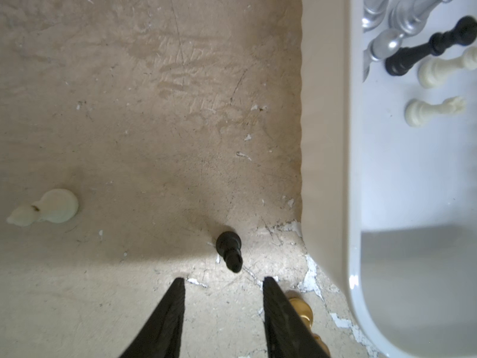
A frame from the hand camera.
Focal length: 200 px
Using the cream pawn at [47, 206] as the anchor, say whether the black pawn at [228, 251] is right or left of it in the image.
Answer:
Right
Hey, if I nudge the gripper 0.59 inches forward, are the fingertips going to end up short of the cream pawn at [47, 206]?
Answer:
Yes
